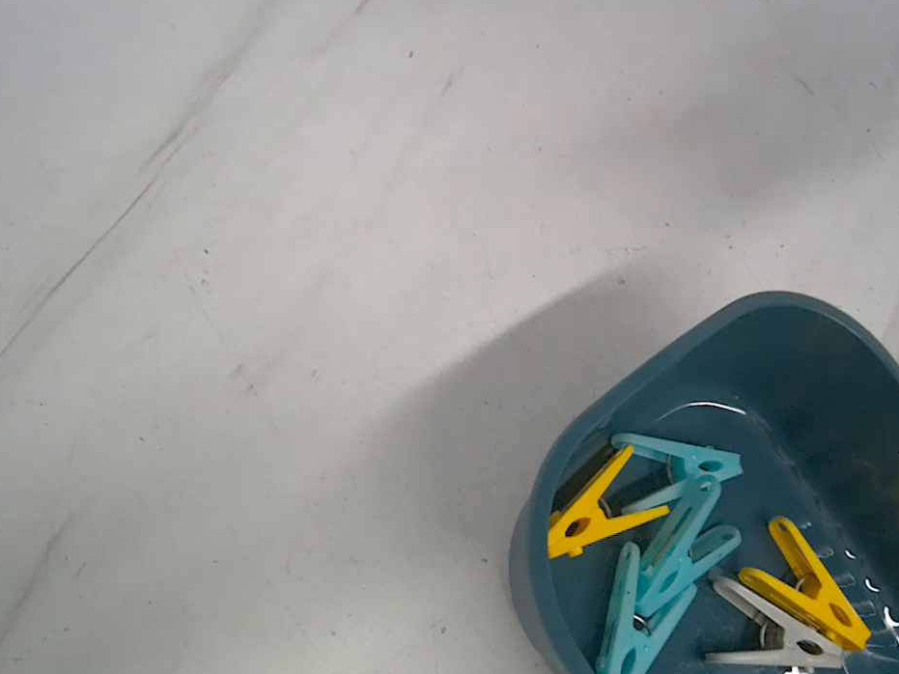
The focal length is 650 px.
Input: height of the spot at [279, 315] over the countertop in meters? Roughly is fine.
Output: 0.00 m
